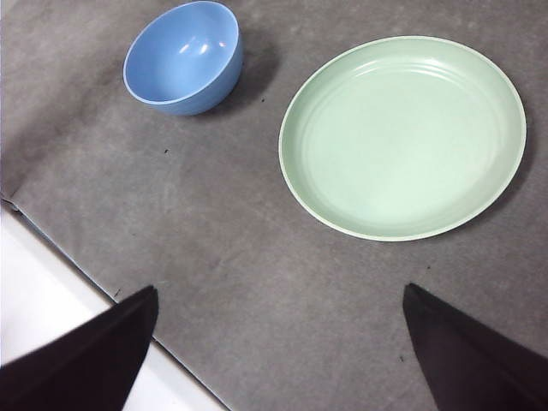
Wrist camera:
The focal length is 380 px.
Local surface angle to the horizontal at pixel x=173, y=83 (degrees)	29
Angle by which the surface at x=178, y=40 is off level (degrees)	57
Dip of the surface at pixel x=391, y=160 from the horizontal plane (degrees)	1
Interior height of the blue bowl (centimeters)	5.0
